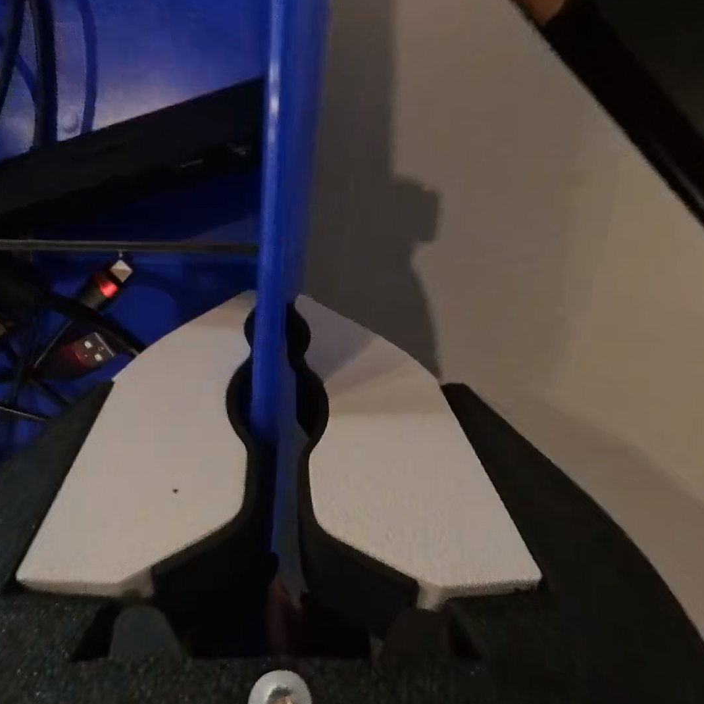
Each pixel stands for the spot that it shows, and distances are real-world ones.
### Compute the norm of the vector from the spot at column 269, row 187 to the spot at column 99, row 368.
14.7 centimetres

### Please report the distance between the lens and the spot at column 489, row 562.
6.9 centimetres

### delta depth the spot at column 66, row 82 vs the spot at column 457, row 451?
9.7 centimetres

